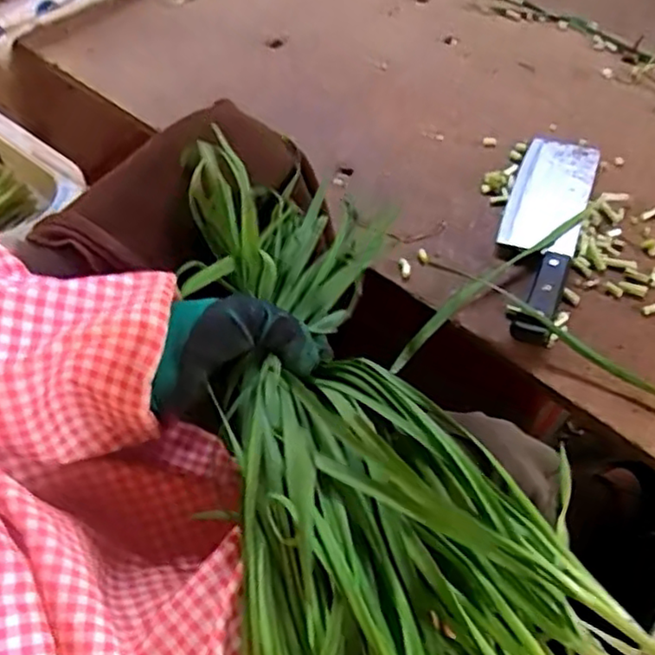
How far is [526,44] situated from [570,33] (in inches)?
2.48

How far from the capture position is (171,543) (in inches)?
17.41

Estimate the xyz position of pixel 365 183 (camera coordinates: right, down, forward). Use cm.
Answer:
(4.1, -13.2, 64.7)

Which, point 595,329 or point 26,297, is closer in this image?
point 26,297

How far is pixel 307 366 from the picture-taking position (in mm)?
407

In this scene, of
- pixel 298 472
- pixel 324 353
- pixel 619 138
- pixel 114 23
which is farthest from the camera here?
pixel 114 23

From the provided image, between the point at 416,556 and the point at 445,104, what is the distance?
543 mm

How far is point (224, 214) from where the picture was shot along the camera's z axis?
0.44m

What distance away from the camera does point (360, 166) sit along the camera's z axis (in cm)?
66.9

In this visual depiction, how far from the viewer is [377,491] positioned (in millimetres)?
325

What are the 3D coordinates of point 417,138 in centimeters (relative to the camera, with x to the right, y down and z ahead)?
(9.7, -18.6, 69.2)

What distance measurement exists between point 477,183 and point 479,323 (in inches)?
6.87

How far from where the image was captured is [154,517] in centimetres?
44.3

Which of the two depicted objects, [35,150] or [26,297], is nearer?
[26,297]

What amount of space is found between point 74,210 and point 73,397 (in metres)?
0.15

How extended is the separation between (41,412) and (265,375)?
12.3 cm

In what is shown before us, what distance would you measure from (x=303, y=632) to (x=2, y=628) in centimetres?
13.0

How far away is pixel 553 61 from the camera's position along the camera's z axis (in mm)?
792

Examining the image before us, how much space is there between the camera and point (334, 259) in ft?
1.54

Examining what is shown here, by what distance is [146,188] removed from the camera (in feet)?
1.57

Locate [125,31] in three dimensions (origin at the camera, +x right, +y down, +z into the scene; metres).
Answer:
(-0.227, -0.335, 0.860)

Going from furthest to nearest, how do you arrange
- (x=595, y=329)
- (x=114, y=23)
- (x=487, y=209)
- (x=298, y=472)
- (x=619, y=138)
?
(x=114, y=23)
(x=619, y=138)
(x=487, y=209)
(x=595, y=329)
(x=298, y=472)

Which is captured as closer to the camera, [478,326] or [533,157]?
[478,326]
